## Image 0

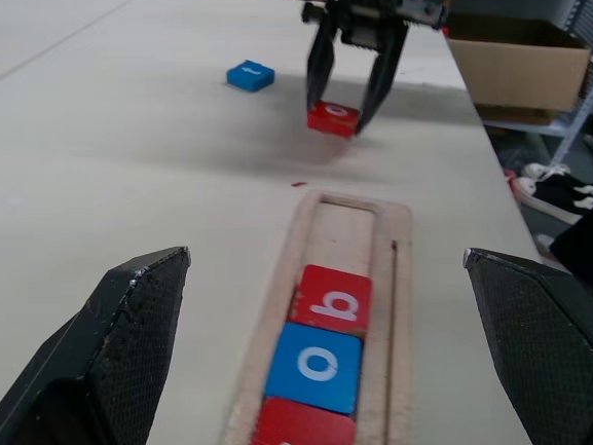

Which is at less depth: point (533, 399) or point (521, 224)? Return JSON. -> {"value": "point (533, 399)"}
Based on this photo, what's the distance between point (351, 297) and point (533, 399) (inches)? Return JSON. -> {"value_in": 3.9}
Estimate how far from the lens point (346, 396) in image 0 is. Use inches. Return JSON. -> {"value_in": 5.5}
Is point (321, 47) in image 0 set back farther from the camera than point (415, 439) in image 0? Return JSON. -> {"value": true}
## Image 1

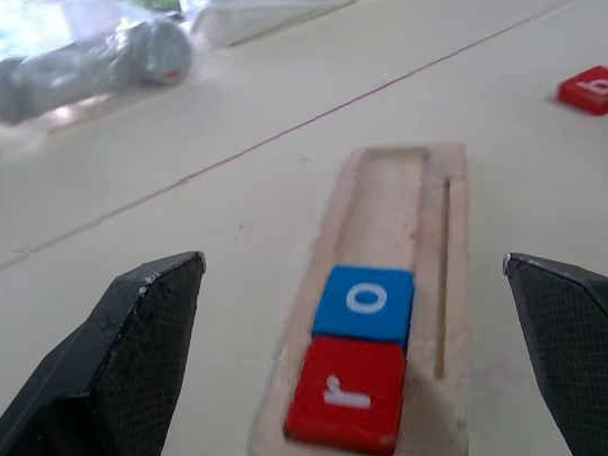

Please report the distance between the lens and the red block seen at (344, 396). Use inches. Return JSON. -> {"value_in": 5.2}
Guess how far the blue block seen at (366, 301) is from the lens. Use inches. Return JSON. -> {"value_in": 6.2}
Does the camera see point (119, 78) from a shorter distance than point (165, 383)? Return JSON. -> {"value": false}
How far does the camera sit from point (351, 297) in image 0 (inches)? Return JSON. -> {"value_in": 6.8}
